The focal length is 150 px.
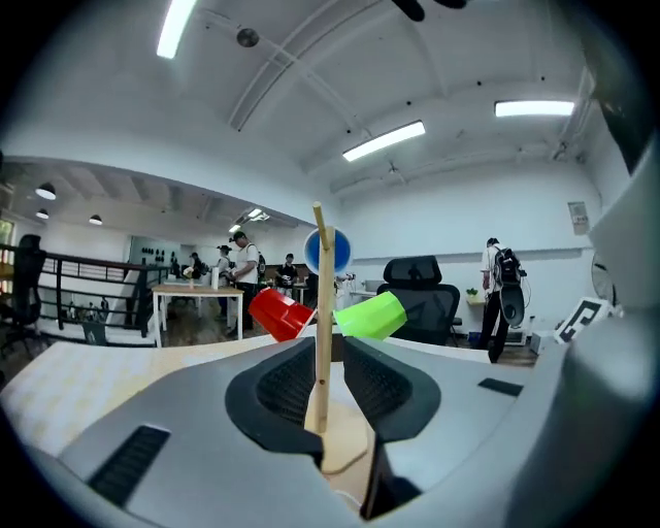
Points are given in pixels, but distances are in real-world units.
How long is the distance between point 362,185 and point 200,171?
3.354 m

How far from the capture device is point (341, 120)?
2155 millimetres

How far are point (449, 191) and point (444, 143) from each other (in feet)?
3.154

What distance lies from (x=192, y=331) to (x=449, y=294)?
331.3cm

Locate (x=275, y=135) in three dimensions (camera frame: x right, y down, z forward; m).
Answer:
(-1.036, -2.466, 2.457)

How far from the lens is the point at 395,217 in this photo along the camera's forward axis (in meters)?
3.298

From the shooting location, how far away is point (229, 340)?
196.4 centimetres

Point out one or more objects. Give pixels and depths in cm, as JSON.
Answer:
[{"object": "red cup", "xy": [275, 312], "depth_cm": 18.7}]

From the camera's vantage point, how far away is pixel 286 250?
5.221 meters

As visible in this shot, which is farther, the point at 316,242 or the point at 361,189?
the point at 361,189

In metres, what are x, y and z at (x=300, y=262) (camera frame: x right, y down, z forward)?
(-0.883, 0.011, 4.764)

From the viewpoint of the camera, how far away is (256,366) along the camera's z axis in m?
0.064

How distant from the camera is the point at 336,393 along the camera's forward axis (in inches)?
11.63

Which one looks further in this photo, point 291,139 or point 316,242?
point 291,139

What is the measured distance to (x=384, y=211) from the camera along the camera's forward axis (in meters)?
3.472

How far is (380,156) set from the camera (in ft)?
9.013

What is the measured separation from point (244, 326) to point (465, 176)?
519.7 cm
